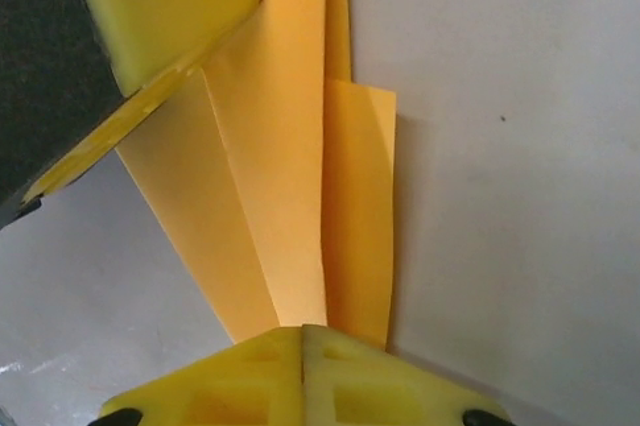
- how do i move the hand so it points straight at the paper at x=285, y=143, left/right and up/down
Give it in cm. Answer in a sentence.
- The planar move that aligns the end effector with the paper at x=285, y=143 is 0.4cm to the left and 2.8cm up.
